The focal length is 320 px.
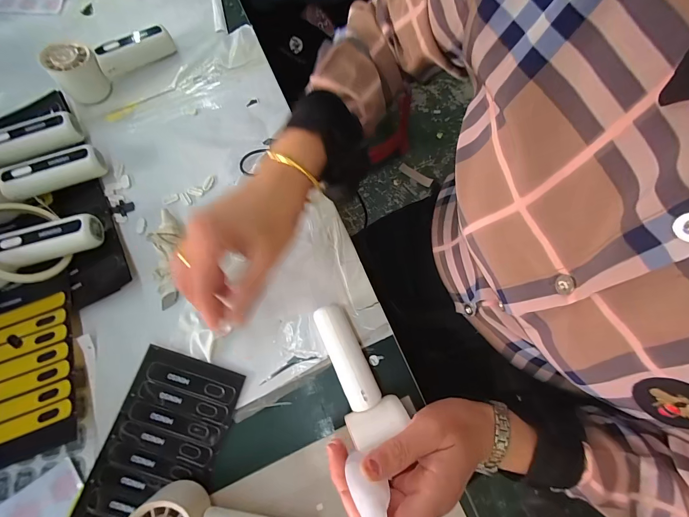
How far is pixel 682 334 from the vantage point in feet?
0.53

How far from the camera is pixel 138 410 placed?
12.51 inches

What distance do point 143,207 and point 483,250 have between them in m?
0.39

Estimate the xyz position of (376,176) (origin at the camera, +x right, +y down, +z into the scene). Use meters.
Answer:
(0.121, -0.311, 1.209)

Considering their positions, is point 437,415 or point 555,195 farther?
point 437,415

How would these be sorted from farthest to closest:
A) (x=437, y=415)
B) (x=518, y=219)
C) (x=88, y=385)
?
(x=88, y=385) > (x=437, y=415) > (x=518, y=219)

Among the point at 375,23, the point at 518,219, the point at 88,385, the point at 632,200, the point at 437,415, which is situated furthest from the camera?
the point at 88,385

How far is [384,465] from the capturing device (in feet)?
0.76

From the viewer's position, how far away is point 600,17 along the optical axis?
0.497ft

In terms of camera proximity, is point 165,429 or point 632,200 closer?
point 632,200

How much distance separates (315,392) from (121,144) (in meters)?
0.40

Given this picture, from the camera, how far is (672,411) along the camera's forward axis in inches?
6.97

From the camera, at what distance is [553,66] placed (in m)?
0.17

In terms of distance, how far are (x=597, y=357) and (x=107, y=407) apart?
42.8 cm

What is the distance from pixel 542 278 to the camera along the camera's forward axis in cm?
21.2

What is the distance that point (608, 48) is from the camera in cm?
15.3

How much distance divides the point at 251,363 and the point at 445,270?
0.774ft

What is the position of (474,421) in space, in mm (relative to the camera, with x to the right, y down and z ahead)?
(109, 136, 266)

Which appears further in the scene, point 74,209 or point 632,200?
point 74,209

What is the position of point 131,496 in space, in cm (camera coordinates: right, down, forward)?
(-19.9, 22.2, 29.8)

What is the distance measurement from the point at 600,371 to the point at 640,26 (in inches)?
7.35

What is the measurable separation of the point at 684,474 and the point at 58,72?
756 millimetres

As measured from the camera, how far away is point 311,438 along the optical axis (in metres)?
0.32
